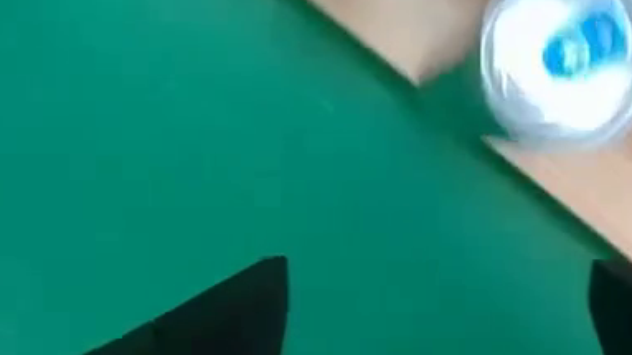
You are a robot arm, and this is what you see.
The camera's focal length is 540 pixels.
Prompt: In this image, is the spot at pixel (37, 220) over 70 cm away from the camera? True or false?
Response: False.

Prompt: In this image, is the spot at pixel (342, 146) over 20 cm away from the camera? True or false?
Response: True.

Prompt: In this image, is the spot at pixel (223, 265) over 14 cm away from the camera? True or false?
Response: True.

